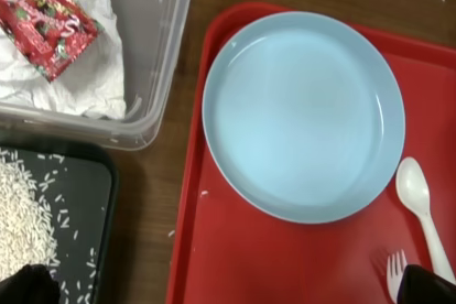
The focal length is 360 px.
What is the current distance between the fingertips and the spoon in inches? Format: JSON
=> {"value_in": 11.4}
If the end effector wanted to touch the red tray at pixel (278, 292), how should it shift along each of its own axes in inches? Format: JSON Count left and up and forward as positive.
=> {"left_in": -1.7, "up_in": -6.5, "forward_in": 6.0}
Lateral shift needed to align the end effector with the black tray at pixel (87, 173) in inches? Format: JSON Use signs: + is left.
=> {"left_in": 4.5}
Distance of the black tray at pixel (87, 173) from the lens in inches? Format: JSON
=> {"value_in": 11.3}
